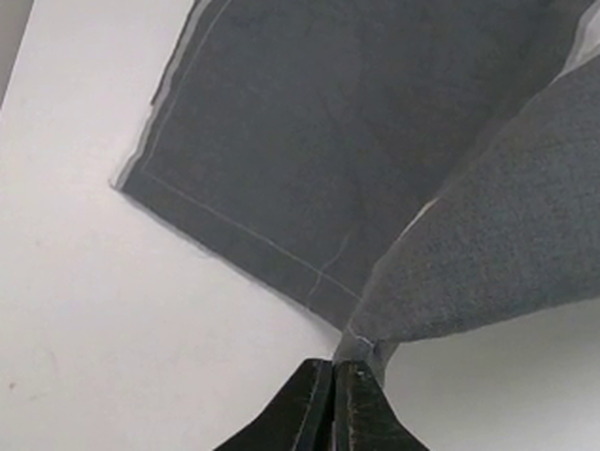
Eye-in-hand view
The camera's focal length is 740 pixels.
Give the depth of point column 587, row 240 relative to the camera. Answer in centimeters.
I'd say 26.1 centimeters.
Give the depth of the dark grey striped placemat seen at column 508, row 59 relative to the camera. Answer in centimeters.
I'd say 39.9 centimeters.
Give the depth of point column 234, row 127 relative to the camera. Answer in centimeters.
I'd say 45.3 centimeters.
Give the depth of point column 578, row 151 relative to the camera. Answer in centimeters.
I'd say 27.1 centimeters.
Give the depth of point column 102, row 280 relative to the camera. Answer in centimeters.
I'd say 45.5 centimeters.
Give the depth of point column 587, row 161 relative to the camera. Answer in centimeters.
I'd say 27.0 centimeters.
